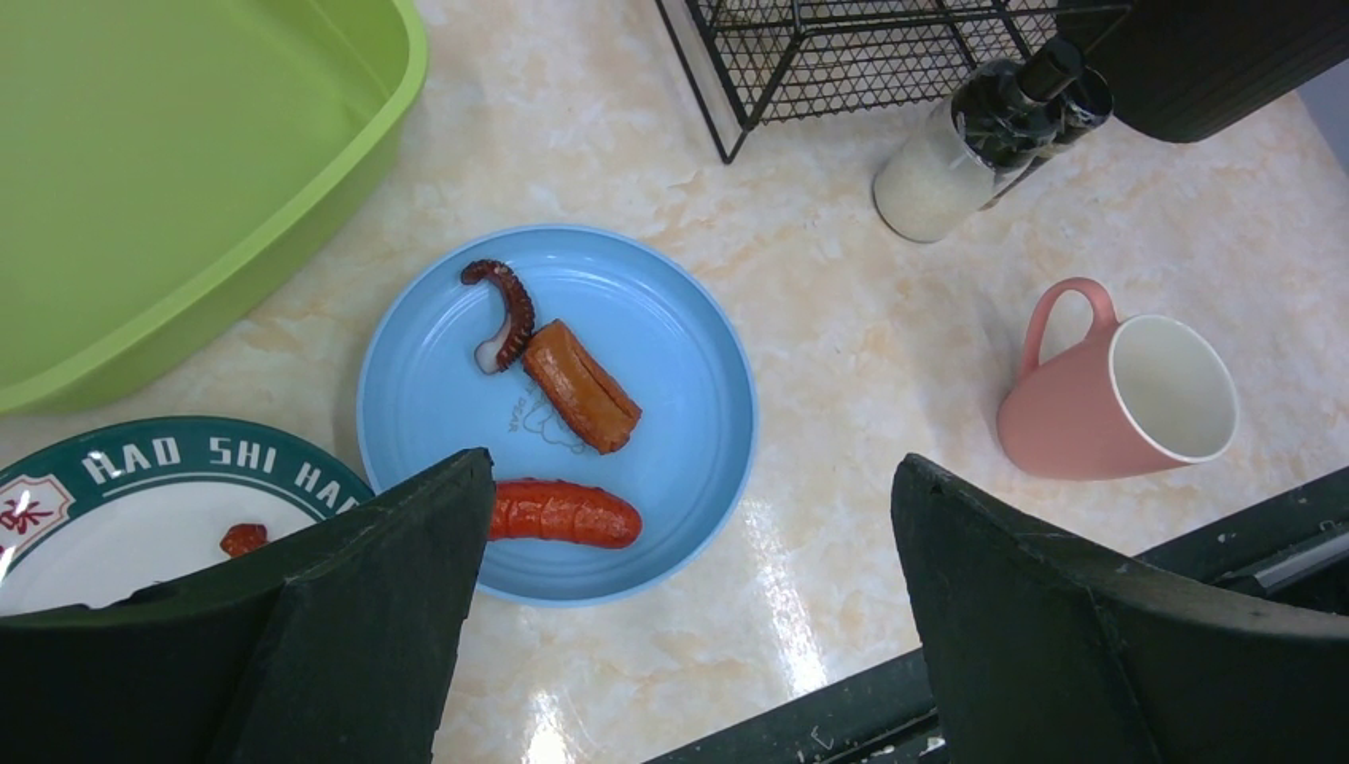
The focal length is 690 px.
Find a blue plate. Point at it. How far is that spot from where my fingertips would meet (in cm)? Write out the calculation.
Where the fingertips would meet: at (686, 471), depth ~ 14.9 cm
Blue plate: at (648, 322), depth ~ 39.2 cm
Forward = object depth - fingertip depth = 39.2 - 14.9 = 24.3 cm
Right of the fingertips ~ -2.1 cm
Down from the fingertips ~ -5.3 cm
Total distance = sqrt(forward**2 + right**2 + down**2) = sqrt(24.3**2 + (-2.1)**2 + (-5.3)**2) = 25.0 cm
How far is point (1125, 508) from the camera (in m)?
0.45
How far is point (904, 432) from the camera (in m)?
0.42
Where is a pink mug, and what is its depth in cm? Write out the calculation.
Position in the image: (1122, 409)
Opposite edges: (1096, 478), (1154, 316)
Size in the image = sqrt((1154 - 1096)**2 + (478 - 316)**2) = 172 px
True size ~ 9.3 cm
Depth = focal length * true size / size in the image = 690 * 9.3 / 172 = 37.3 cm
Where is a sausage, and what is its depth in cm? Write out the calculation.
Position in the image: (554, 510)
Opposite edges: (564, 540), (569, 483)
Size in the image = sqrt((569 - 564)**2 + (540 - 483)**2) = 57 px
True size ~ 2.7 cm
Depth = focal length * true size / size in the image = 690 * 2.7 / 57 = 32.7 cm
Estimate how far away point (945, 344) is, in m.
0.45
